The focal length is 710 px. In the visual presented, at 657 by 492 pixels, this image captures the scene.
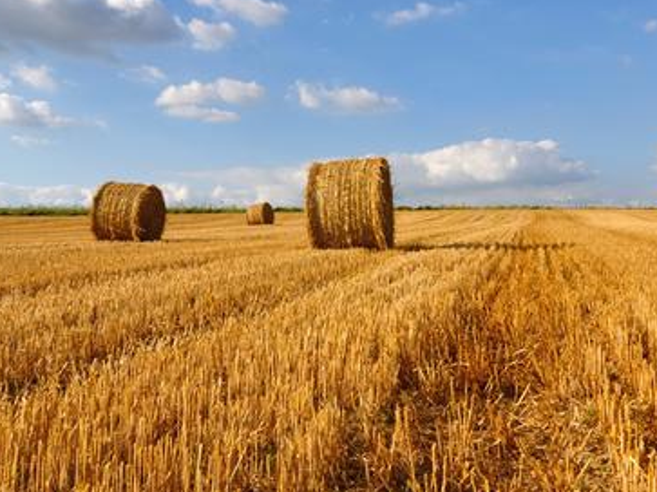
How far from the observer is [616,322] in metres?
5.64

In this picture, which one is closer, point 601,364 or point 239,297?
point 601,364

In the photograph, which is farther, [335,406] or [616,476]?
[335,406]

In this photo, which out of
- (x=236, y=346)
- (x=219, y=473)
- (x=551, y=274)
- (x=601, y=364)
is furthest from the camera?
(x=551, y=274)

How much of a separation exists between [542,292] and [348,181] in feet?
24.7

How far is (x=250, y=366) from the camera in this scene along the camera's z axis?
415 cm

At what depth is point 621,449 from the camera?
2877 mm

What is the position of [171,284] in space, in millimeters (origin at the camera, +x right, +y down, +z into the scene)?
(-1829, 444, 8380)

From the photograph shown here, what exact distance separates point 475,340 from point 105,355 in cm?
264

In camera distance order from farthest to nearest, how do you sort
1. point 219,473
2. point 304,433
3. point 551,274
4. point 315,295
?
1. point 551,274
2. point 315,295
3. point 304,433
4. point 219,473

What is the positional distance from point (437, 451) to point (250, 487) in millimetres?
845

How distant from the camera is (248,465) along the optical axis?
2853 mm

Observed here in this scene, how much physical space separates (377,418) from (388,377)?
50 centimetres

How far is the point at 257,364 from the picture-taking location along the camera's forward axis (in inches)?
170

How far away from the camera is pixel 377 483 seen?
2.85 m

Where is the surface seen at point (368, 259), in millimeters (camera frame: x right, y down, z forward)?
(689, 225, 12159)

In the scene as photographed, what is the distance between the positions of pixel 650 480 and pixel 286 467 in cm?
127

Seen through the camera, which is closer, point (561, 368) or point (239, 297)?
point (561, 368)

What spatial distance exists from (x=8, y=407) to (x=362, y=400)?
181cm

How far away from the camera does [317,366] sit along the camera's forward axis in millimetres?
4299

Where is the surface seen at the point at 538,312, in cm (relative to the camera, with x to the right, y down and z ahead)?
(189, 59, 635)

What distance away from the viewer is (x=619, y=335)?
4.87 meters

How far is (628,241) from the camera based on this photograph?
16764 millimetres
